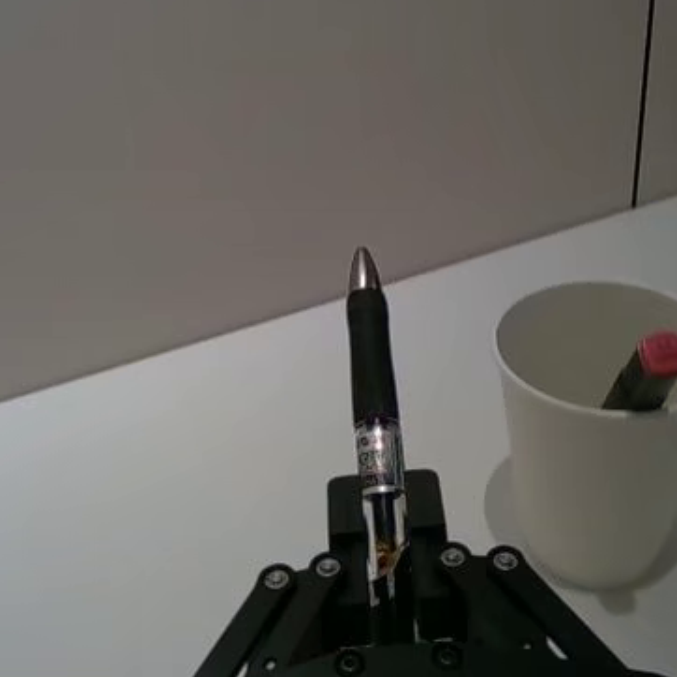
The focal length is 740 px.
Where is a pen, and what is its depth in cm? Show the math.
Position in the image: (640, 389)
Opposite edges: (627, 363), (669, 388)
Apparent size = sqrt((669 - 627)^2 + (388 - 363)^2) = 49 px
Real size: about 1.4 cm
Depth = focal length * real size / apparent size = 740 * 1.4 / 49 = 21.1 cm
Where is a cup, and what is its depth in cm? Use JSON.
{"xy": [599, 474], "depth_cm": 27.2}
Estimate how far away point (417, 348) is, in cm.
47.4
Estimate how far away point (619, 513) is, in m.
0.288
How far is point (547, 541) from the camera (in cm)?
31.5
